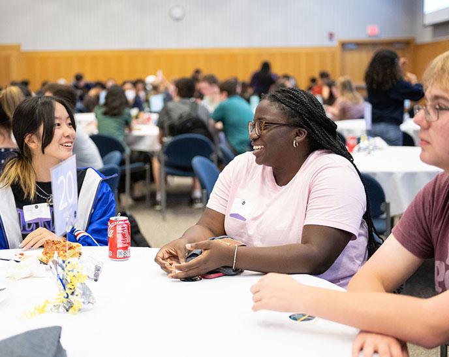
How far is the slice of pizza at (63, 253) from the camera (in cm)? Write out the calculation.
Endpoints: (39, 258), (81, 250)
Physical span ≈ 13.5 cm
Span in the image = √((81 − 39)² + (258 − 250)²) = 43 px
Focal length ≈ 560 px
Distance from the camera = focal length × physical span / span in the image = 560 × 13.5 / 43 = 175.8 cm
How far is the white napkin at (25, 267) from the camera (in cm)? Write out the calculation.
Endpoints: (5, 272), (45, 268)
Physical span ≈ 13.0 cm
Span in the image = √((45 − 5)² + (272 − 268)²) = 40 px
Distance from the camera = focal length × physical span / span in the image = 560 × 13.0 / 40 = 182.0 cm
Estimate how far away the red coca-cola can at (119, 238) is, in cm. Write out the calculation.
Endpoints: (118, 215), (119, 260)
Physical span ≈ 15.5 cm
Span in the image = √((119 − 118)² + (260 − 215)²) = 45 px
Distance from the camera = focal length × physical span / span in the image = 560 × 15.5 / 45 = 192.9 cm
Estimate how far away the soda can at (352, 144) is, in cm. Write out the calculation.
Endpoints: (351, 135), (351, 152)
Physical span ≈ 13.8 cm
Span in the image = 152 − 135 = 17 px
Distance from the camera = focal length × physical span / span in the image = 560 × 13.8 / 17 = 454.6 cm
